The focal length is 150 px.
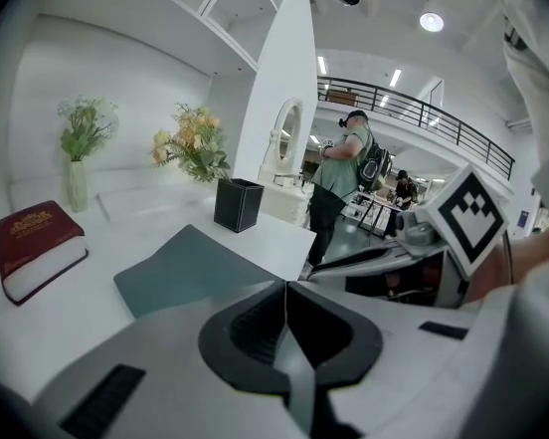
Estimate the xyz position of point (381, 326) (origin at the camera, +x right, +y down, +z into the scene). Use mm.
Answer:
(47, 48, 50)

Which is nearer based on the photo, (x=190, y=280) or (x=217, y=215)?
(x=190, y=280)

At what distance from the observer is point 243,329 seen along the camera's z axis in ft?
0.212

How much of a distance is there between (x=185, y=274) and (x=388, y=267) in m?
0.285

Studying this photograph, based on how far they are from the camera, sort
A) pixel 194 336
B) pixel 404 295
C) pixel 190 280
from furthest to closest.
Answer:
pixel 190 280
pixel 404 295
pixel 194 336

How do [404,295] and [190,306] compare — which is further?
[404,295]

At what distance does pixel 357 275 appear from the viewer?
0.389 ft

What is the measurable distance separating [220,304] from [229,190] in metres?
0.353

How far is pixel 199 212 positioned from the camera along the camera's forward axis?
45.5 cm

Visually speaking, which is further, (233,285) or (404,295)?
(233,285)

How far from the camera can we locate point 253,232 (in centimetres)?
44.0

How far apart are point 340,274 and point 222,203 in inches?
14.23

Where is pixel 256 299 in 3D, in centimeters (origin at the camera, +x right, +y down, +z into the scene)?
(-1.1, 4.6, 8.2)

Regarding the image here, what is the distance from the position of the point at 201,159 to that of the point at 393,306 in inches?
15.79

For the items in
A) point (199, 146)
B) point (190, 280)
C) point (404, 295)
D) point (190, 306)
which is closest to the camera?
point (190, 306)

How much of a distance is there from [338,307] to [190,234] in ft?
1.170

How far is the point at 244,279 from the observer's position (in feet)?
0.866

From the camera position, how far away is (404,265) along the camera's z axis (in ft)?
0.324

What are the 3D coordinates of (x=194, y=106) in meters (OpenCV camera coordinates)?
(-0.331, -0.454, 0.483)

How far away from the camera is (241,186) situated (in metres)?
0.378

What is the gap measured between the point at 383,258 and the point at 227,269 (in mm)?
254

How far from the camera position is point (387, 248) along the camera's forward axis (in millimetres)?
135

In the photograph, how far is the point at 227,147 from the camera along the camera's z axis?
0.596 meters
